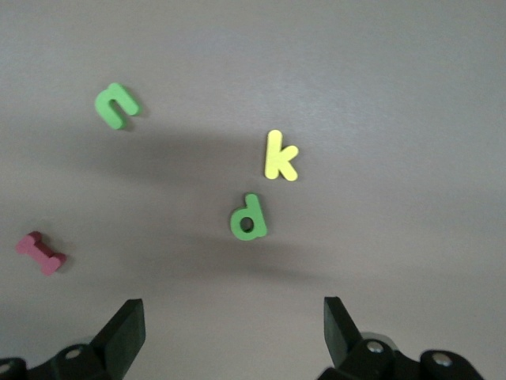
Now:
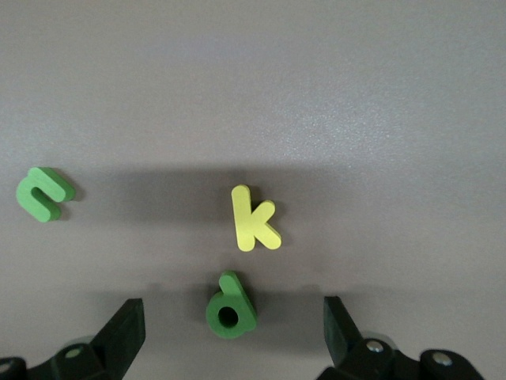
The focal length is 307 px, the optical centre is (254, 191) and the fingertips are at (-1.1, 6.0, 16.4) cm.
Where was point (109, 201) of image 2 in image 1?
[169, 123]
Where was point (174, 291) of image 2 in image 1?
[208, 200]
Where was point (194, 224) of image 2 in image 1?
[233, 153]
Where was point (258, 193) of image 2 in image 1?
[286, 138]
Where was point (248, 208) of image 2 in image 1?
[278, 148]
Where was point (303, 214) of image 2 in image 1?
[315, 160]
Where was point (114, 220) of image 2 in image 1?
[170, 138]
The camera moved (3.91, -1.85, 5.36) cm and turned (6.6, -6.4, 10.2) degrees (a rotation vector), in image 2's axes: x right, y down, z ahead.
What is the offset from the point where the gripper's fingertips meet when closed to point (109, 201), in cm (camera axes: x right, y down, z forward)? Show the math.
Same point in image 1: (169, 123)
Lens distortion: small
Corrected for the turn = (169, 123) rotated by (-6.6, 6.4, -10.2) degrees = (199, 173)
Disparity in x = 199 - 109 = 90 px
Pixels from centre = 199 - 254 = -55 px
Depth = (focal length * move right - pixels from centre * move ahead) / disparity = (307 * 3.91 - (-55) * 5.36) / 90 = (1200.37 - (-294.8)) / 90 = 1495.17 / 90 = 16.6 cm
Right of the camera = (x - centre x) * depth / focal length = (109 - 254) * 16.6 / 307 = -7.8 cm
Down from the camera = (y - centre y) * depth / focal length = (201 - 191) * 16.6 / 307 = 0.5 cm
From the fingertips = (right, down, depth) - fingertips = (-7.8, 0.5, 16.6) - (-1.1, 6.0, 16.4) = (-6.7, -5.5, 0.2) cm
Between the fingers? no
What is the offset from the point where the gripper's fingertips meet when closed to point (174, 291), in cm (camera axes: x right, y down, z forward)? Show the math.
Same point in image 1: (208, 200)
Lens distortion: small
Corrected for the turn = (208, 200) rotated by (-6.6, 6.4, -10.2) degrees = (248, 240)
Disparity in x = 248 - 174 = 74 px
Pixels from centre = 248 - 254 = -6 px
Depth = (focal length * move right - pixels from centre * move ahead) / disparity = (307 * 3.91 - (-6) * 5.36) / 74 = (1200.37 - (-32.16)) / 74 = 1232.53 / 74 = 16.7 cm
Right of the camera = (x - centre x) * depth / focal length = (174 - 254) * 16.7 / 307 = -4.4 cm
Down from the camera = (y - centre y) * depth / focal length = (291 - 191) * 16.7 / 307 = 5.4 cm
From the fingertips = (right, down, depth) - fingertips = (-4.4, 5.4, 16.7) - (-1.1, 6.0, 16.4) = (-3.3, -0.6, 0.3) cm
Between the fingers? maybe
